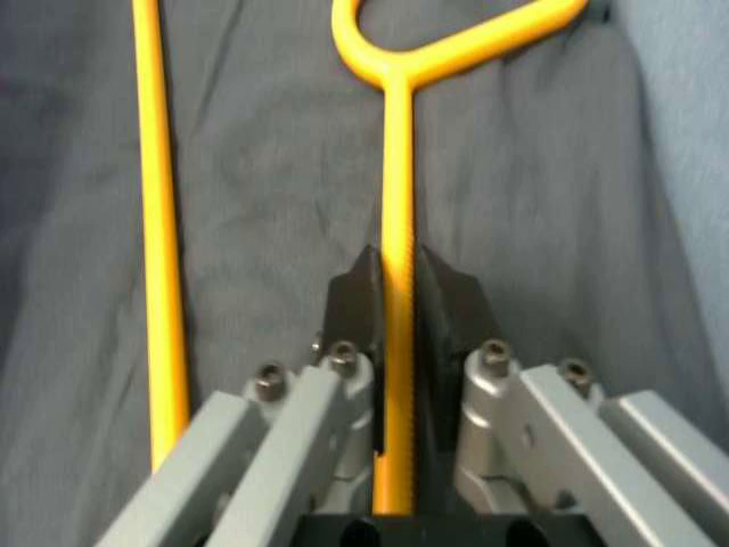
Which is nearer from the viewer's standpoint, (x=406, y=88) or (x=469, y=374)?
(x=469, y=374)

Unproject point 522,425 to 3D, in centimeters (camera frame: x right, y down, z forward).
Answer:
(3.3, 2.3, 7.4)

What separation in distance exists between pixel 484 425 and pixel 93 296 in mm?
143

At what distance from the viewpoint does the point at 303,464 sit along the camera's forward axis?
0.061m

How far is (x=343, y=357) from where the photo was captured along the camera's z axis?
8.5 centimetres

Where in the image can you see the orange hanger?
(394, 170)

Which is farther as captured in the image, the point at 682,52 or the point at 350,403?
the point at 682,52

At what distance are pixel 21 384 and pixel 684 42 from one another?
9.73 inches

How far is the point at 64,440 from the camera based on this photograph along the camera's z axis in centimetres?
12.6

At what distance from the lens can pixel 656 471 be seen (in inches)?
2.52

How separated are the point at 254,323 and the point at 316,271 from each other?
0.026m

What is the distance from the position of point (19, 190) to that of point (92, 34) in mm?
67

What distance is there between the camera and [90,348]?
134 mm

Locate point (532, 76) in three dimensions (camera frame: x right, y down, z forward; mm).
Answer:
(71, -61, 151)

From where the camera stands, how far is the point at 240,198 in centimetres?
14.5

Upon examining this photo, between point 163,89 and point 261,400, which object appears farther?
point 163,89

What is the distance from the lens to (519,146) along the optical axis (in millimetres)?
140

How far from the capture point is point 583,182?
132 mm
